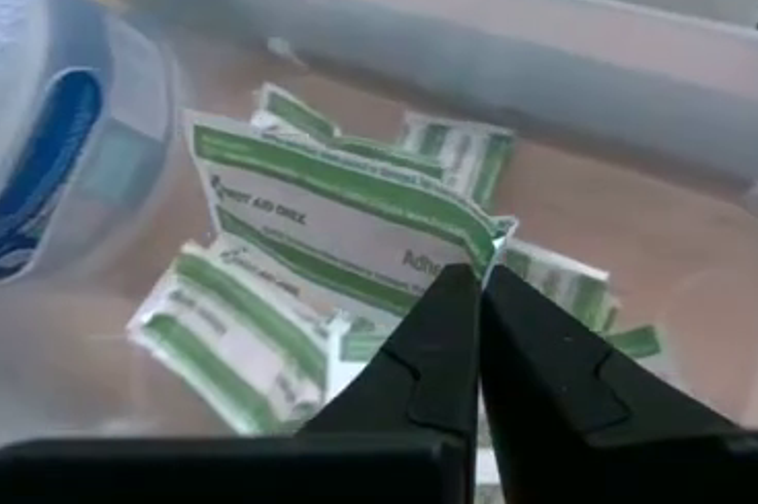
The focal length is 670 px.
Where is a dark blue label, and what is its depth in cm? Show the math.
Position in the image: (71, 110)
Edge pixels: (17, 165), (62, 185)
Span in pixels = sqrt((62 - 17)**2 + (185 - 165)**2) = 49 px
True span ~ 1.2 cm
Depth = focal length * true span / span in pixels = 670 * 1.2 / 49 = 16.4 cm
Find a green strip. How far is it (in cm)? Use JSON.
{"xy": [194, 266], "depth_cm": 19.6}
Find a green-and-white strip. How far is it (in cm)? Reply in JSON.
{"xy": [355, 225], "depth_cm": 16.8}
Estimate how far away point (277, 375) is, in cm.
17.3
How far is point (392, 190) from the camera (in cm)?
16.3
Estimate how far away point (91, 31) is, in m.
0.17
